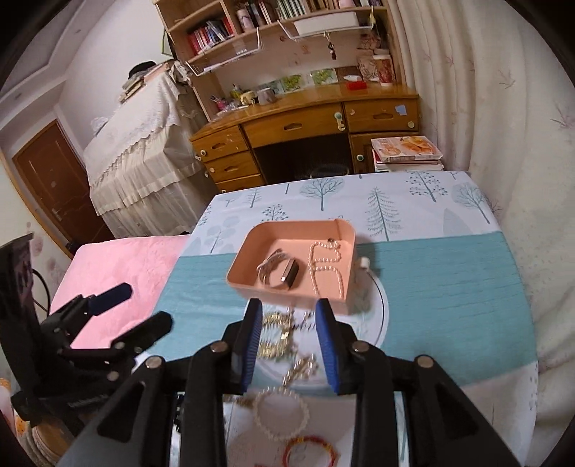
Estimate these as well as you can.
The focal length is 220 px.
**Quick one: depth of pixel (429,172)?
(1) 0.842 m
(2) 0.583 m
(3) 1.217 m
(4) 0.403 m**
4

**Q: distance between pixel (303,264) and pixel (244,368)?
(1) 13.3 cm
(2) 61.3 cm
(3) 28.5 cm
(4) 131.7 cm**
3

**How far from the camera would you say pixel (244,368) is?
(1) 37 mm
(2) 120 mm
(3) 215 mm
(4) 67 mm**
4

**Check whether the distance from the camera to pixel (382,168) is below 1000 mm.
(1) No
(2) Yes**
2

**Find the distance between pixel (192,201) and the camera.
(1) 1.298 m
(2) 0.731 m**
1

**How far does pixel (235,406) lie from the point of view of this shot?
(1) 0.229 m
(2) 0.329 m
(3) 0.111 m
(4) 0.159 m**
1

